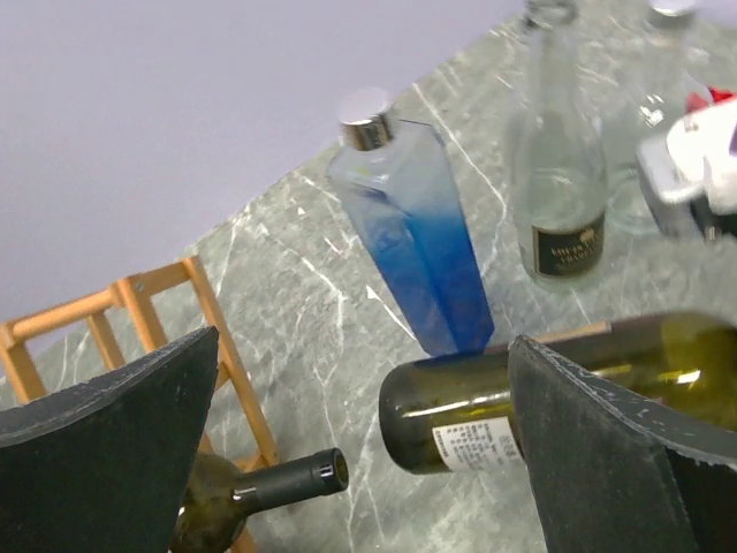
<question>The light wooden wine rack near (128, 294) is fixed in place; which horizontal direction should the dark labelled bottle near (677, 356) be shifted to reach it?</question>
<answer>left</answer>
<question>The dark labelled bottle near (677, 356) stays put; to reach it, must the light wooden wine rack near (128, 294) move farther from the camera or closer to it?</question>
<answer>closer</answer>
